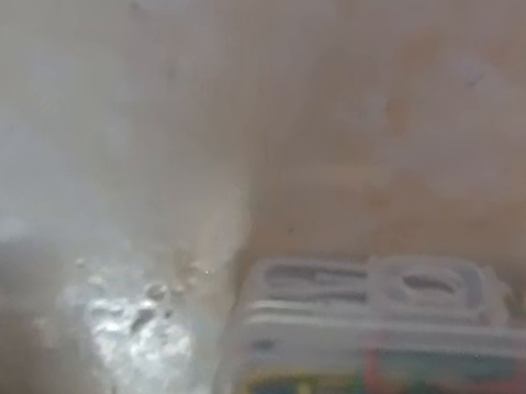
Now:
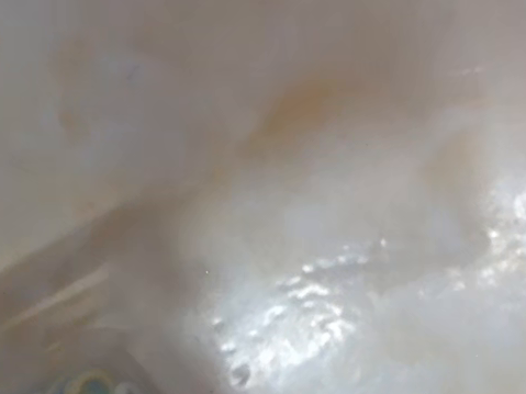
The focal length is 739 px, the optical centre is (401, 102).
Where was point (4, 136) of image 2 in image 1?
[325, 108]
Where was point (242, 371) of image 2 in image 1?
out of view
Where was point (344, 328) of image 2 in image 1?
out of view
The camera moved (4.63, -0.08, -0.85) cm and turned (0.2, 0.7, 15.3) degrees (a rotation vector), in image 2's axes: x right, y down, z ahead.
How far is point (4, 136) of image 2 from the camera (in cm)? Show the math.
In image 1: (325, 108)
Lens distortion: small
With the camera's turn undone = (325, 108) rotated by (-0.2, -0.7, -15.3) degrees = (321, 132)
Disparity in x = 321 - 4 = 317 px
Pixels from centre = 321 - 401 = -80 px
Depth = (focal length * move right - pixels from centre * move ahead) / disparity = (739 * 4.63 - (-80) * (-0.85)) / 317 = (3421.57 - 68) / 317 = 3353.57 / 317 = 10.6 cm
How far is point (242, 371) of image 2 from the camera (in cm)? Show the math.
In image 1: out of view, so can't triangulate
Depth: about 12.3 cm
